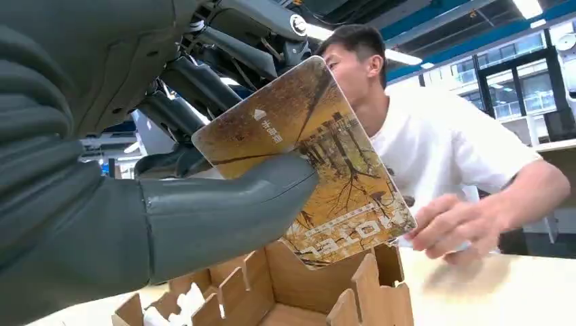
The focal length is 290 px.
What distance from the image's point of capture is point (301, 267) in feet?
0.668

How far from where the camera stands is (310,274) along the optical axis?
20.0 centimetres
